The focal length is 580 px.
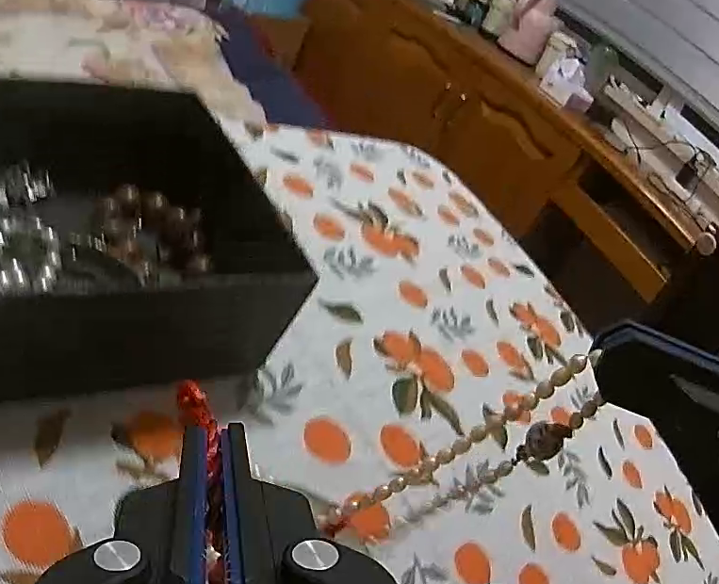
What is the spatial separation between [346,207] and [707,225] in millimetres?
1399

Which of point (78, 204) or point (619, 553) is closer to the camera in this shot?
point (78, 204)

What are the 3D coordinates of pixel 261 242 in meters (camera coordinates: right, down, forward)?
(-0.037, -0.019, 0.220)

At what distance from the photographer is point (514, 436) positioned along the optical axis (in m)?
0.29

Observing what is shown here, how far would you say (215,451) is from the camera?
0.11 meters

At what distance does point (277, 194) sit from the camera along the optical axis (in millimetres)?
340

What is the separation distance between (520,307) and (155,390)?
0.27 metres

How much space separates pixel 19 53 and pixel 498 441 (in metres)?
1.02

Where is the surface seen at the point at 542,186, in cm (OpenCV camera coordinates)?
(46.5, -25.5, 138.5)

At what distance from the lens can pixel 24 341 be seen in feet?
0.47

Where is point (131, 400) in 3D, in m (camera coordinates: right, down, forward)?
(-0.080, 0.039, 0.192)

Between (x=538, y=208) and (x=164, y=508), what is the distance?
141.7 centimetres

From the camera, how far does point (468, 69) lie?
1.50m

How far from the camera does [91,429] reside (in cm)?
17.5

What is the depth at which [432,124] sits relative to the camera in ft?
5.23

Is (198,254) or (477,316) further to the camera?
(477,316)

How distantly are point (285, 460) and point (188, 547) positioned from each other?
13.4cm

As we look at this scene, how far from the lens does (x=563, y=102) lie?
1405 mm

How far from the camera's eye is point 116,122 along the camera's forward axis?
241 millimetres

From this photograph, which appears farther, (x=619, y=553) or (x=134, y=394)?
(x=619, y=553)

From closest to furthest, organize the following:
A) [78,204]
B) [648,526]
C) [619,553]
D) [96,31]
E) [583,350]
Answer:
[78,204] → [619,553] → [648,526] → [583,350] → [96,31]

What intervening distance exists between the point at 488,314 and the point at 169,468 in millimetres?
240

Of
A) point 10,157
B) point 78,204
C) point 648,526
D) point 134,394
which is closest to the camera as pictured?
point 134,394
